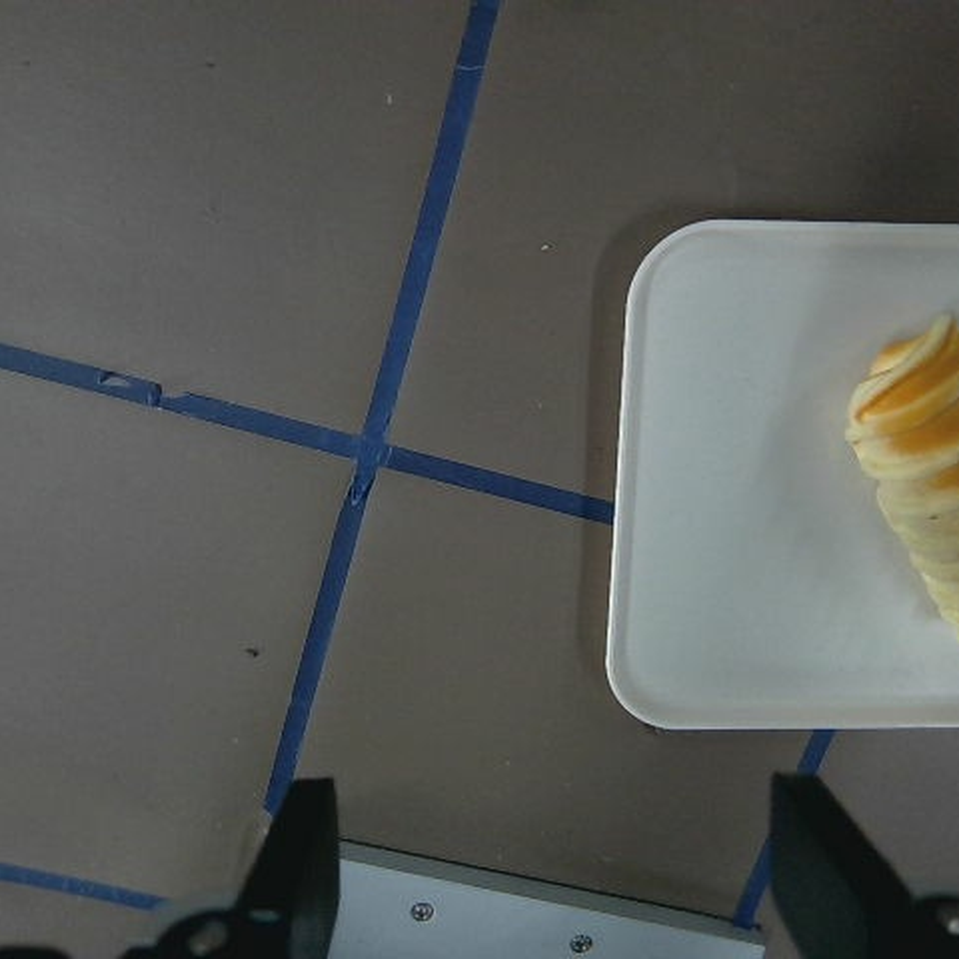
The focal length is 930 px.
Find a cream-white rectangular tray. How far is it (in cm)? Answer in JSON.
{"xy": [772, 608], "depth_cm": 40.9}
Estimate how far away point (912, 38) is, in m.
0.348
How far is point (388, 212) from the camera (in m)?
0.359
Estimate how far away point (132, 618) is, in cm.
40.1
